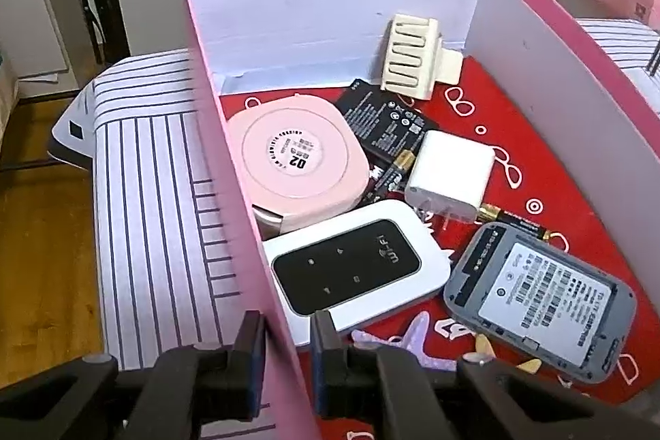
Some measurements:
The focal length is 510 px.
Query: The white charger: which way does the round pink case at pixel (295,155) have to move to get there, right or left?
[A] right
[B] left
Result: A
Query: Considering only horizontal position, should the striped cushion at pixel (156,165) be moved right or left to be centred in the frame?
[A] right
[B] left
Result: A
Query: In this photo, with respect to the round pink case at pixel (295,155), does the cream clip appear left or right?
[A] left
[B] right
Result: B
Query: Considering only width, is the white charger narrow enough to pass between fingers opened to 0.1 meters?
[A] Yes
[B] No
Result: A
Query: Moving the pink box at pixel (619,165) horizontally to reach the white Wi-Fi router at pixel (357,264): right or left?
[A] left
[B] right
Result: A
Query: Keeping the black battery where it is, which way must the striped cushion at pixel (156,165) be moved to reach it, right or left?
[A] right
[B] left
Result: A
Query: On screen, relative to the white Wi-Fi router at pixel (357,264), is the striped cushion at pixel (156,165) up or down?
[A] up
[B] down
Result: A
Query: If the striped cushion at pixel (156,165) marks the destination, how far should the grey router at pixel (541,305) travel left/right, up/down and forward/back as the camera sees it?
[A] left by 0.207 meters, up by 0.074 meters, forward by 0.076 meters
[B] left by 0.207 meters, down by 0.074 meters, forward by 0.076 meters
[C] right by 0.207 meters, down by 0.074 meters, forward by 0.076 meters
[D] right by 0.207 meters, up by 0.074 meters, forward by 0.076 meters
Result: A
